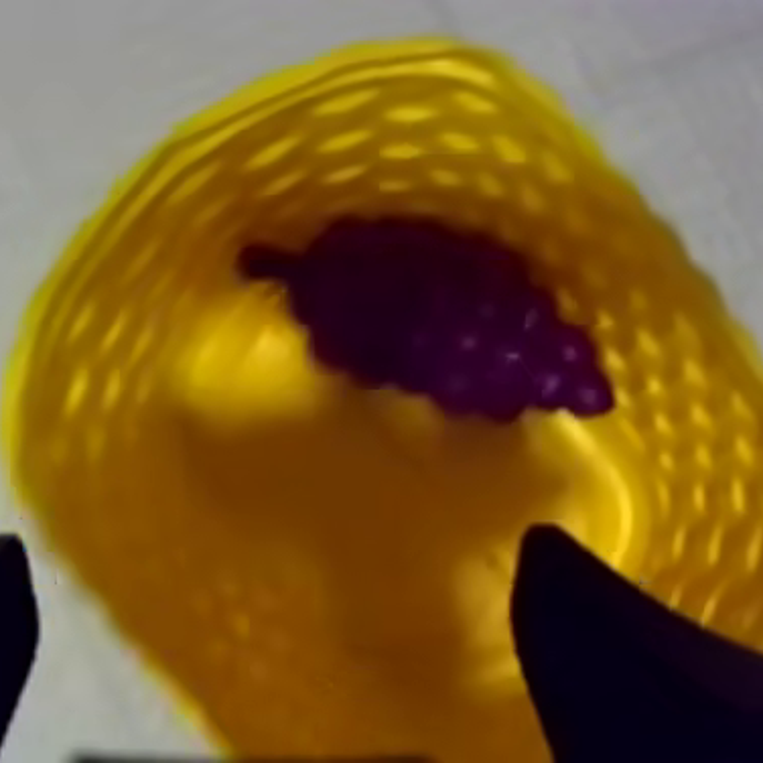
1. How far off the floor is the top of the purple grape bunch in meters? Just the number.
0.026
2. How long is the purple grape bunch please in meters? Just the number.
0.131
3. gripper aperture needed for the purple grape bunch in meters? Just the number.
0.058
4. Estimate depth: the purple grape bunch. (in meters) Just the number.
0.267
